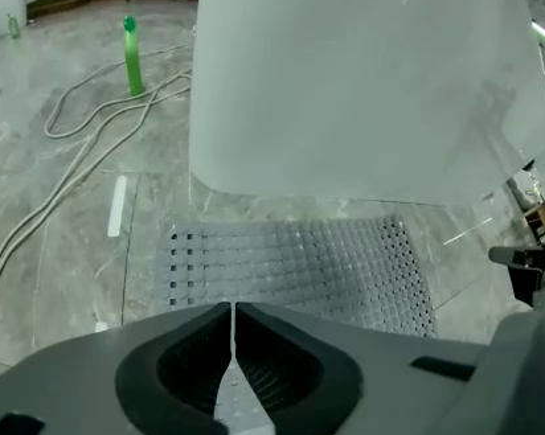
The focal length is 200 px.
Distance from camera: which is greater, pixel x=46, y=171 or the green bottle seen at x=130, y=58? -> the green bottle seen at x=130, y=58
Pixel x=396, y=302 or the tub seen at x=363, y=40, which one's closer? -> the tub seen at x=363, y=40
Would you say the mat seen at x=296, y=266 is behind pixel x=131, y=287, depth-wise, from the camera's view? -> yes
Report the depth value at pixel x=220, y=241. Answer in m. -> 0.348 m
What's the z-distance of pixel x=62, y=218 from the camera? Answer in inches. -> 9.6 in
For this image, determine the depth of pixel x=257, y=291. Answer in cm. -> 33.2 cm
